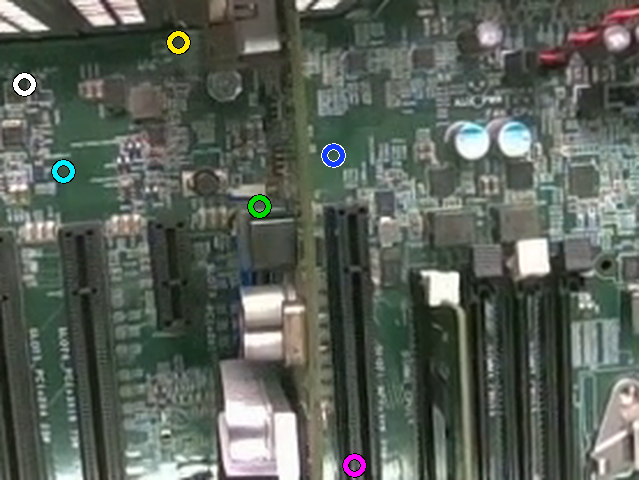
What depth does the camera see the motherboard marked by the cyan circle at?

20.7 centimetres

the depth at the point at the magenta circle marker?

22.0 centimetres

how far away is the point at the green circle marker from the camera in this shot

21.2 centimetres

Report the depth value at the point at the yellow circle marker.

20.8 centimetres

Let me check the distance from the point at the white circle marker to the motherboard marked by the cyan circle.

2.2 centimetres

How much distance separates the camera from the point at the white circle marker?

20.4 centimetres

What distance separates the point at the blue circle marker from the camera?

21.6 centimetres

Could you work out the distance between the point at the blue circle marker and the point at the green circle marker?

2.1 centimetres

